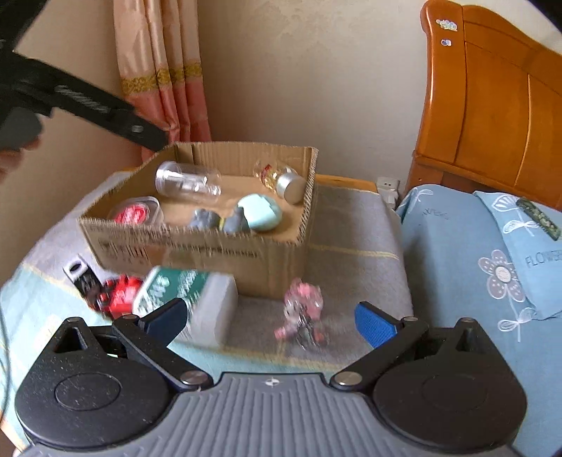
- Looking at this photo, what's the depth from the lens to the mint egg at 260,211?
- Approx. 12.3 in
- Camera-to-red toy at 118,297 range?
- Approx. 8.9 in
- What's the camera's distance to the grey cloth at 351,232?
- Approx. 13.6 in
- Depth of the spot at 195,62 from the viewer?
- Approx. 25.3 in
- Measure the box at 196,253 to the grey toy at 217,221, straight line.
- Approx. 2.2 in
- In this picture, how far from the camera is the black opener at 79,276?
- Approx. 8.5 in
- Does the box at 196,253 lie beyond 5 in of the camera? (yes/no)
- Yes
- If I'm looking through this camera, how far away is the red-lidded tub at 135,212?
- Approx. 11.2 in
